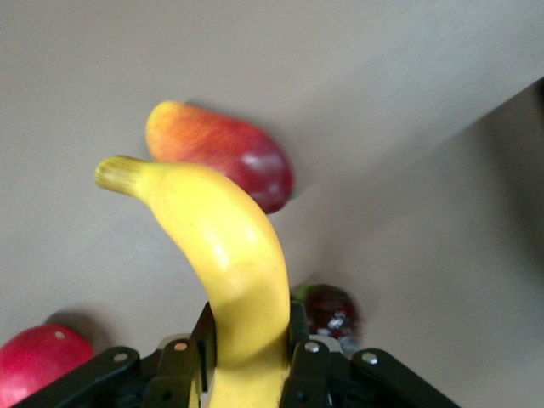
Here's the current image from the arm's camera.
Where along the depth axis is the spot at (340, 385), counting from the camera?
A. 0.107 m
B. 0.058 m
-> A. 0.107 m
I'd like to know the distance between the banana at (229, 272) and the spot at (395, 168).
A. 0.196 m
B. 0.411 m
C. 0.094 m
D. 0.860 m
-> A. 0.196 m
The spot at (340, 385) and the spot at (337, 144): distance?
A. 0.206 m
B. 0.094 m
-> A. 0.206 m
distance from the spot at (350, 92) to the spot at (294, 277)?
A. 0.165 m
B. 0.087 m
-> A. 0.165 m
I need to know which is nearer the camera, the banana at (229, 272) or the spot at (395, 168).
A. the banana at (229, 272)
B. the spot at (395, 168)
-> A. the banana at (229, 272)
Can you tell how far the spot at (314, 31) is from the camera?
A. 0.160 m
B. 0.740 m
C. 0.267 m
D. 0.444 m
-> C. 0.267 m
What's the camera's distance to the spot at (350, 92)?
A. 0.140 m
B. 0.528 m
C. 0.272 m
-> C. 0.272 m
